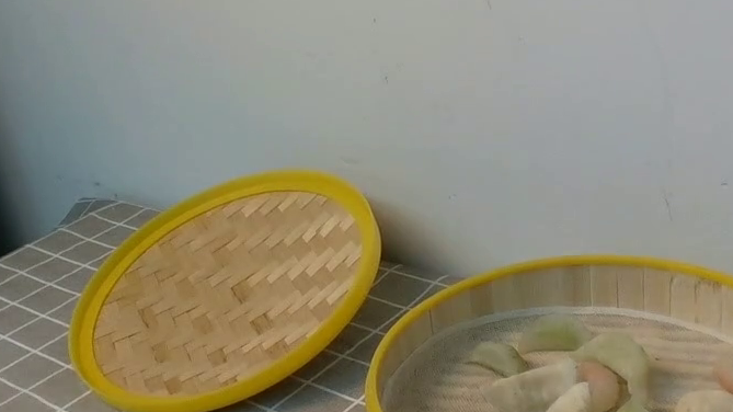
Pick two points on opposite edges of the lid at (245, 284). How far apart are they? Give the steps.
Physical size ≈ 21.9 cm
Opposite edges: (77, 369), (374, 220)
Size in pixels = √((374 - 77)² + (369 - 220)²) = 332 px
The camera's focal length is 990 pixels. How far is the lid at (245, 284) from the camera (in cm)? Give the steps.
Depth = focal length × physical size / size in pixels = 990 × 21.9 / 332 = 65.3 cm
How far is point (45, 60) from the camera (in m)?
0.98
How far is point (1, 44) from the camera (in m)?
1.01
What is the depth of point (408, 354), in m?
0.57
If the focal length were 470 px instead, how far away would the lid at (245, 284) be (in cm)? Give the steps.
Depth = focal length × physical size / size in pixels = 470 × 21.9 / 332 = 31.0 cm
